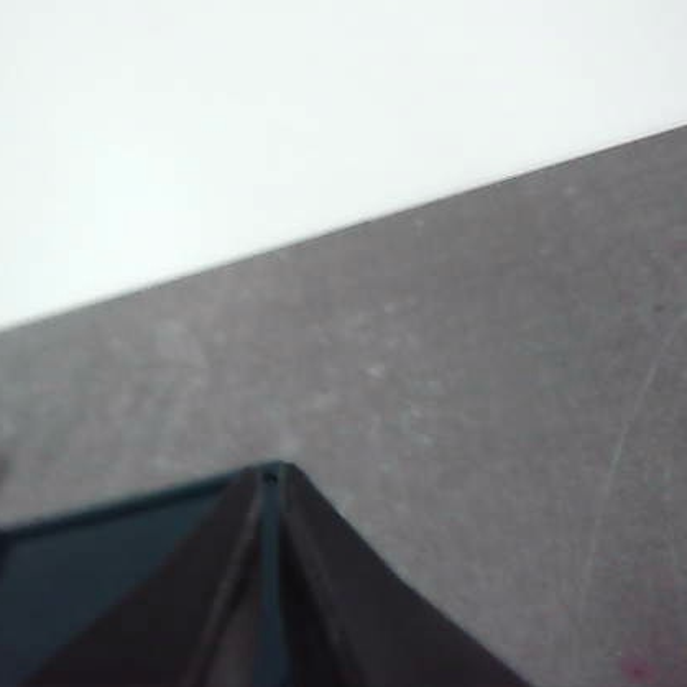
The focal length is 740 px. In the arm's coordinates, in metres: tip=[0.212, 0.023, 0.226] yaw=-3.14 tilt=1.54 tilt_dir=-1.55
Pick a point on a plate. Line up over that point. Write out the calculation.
Plate: at (58, 587)
Where the gripper would land: below the image
Offset right in the image ≈ -0.210 m
Offset up in the image ≈ 0.240 m
Image right, in the arm's axes = (cos(yaw), sin(yaw)) = (cos(-3.14), sin(-3.14)) = (-1.000, -0.002)
Image up, in the arm's axes = (-sin(yaw), cos(yaw)) = (0.002, -1.000)
Move = offset right * image right + offset up * image up = -0.210 * (-1.000, -0.002) + 0.240 * (0.002, -1.000) = (0.210, -0.240) m
Target = tip + move = (0.212, 0.023) + (0.210, -0.240) = (0.422, -0.217) m
Length of the move = sqrt(0.210^2 + (-0.240)^2) = 0.319 m
Lined up before moving (within 0.02 m)? 0.319 >= 0.02, so no
